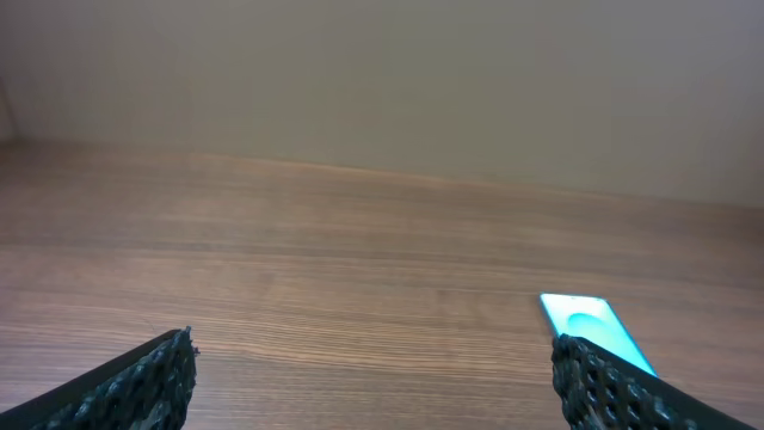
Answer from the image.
Operator: What is the lateral distance, with direction, from the gripper tips to the phone (cm)? Roughly is fine.
Robot: Right by 19 cm.
Operator: What distance along the pointing axis separates the jaws from the phone (cm)? Roughly is fine.
Robot: 22 cm.
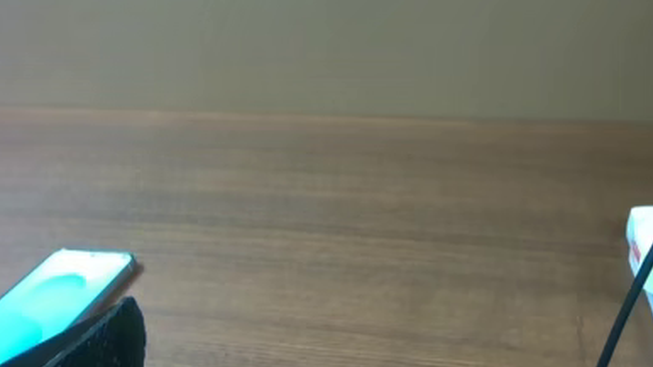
Operator: What is the lateral distance, with direction, from the gripper tips to the phone (cm)? Roughly is fine.
Robot: Left by 24 cm.
Operator: What distance along the pointing axis separates the jaws from the phone (cm)? Roughly is fine.
Robot: 22 cm.
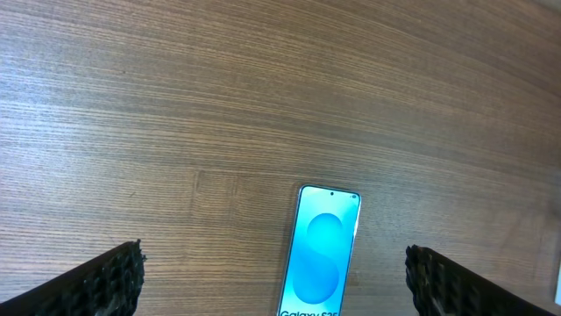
Operator: What is the lateral distance, with direction, from the gripper tips to the phone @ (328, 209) (cm)? Roughly is fine.
Robot: Right by 5 cm.
Operator: What distance along the pointing axis separates the jaws from the phone (cm)? Roughly is fine.
Robot: 17 cm.
